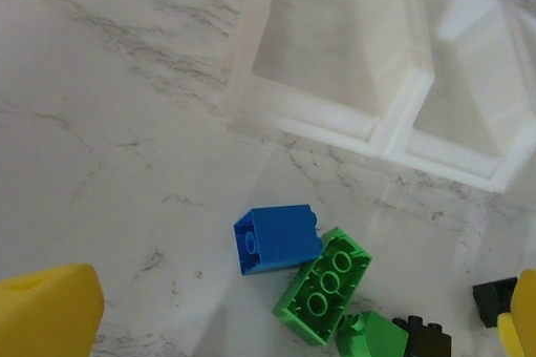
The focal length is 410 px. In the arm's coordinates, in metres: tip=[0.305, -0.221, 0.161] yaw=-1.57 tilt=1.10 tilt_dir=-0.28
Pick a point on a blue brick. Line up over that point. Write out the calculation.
Blue brick: at (276, 237)
Spot straight below the gripper: (168, 340)
Gap right in the image ≈ 0.044 m
Gap up in the image ≈ 0.053 m
Image right, in the arm's axes = (cos(yaw), sin(yaw)) = (cos(-1.57), sin(-1.57)) = (0.001, -1.000)
Image up, in the arm's axes = (-sin(yaw), cos(yaw)) = (1.000, 0.001)
Move = gap right × image right + gap up × image up = 0.044 × (0.001, -1.000) + 0.053 × (1.000, 0.001) = (0.053, -0.044) m
New position = tip + move = (0.305, -0.221) + (0.053, -0.044) = (0.358, -0.265) m
Distance to move = √(0.053² + (-0.044)²) = 0.069 m
Lined up before the move (within 0.02 m)? 0.069 ≥ 0.02, so no
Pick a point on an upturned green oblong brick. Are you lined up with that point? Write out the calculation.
Upturned green oblong brick: at (325, 286)
Spot straight below the gripper: (168, 340)
Gap right in the image ≈ 0.087 m
Gap up in the image ≈ 0.035 m
Image right, in the arm's axes = (cos(yaw), sin(yaw)) = (cos(-1.57), sin(-1.57)) = (0.001, -1.000)
Image up, in the arm's axes = (-sin(yaw), cos(yaw)) = (1.000, 0.001)
Move = gap right × image right + gap up × image up = 0.087 × (0.001, -1.000) + 0.035 × (1.000, 0.001) = (0.035, -0.087) m
New position = tip + move = (0.305, -0.221) + (0.035, -0.087) = (0.340, -0.308) m
Distance to move = √(0.035² + (-0.087)²) = 0.094 m
Lined up (within 0.02 m)? 0.094 ≥ 0.02, so no
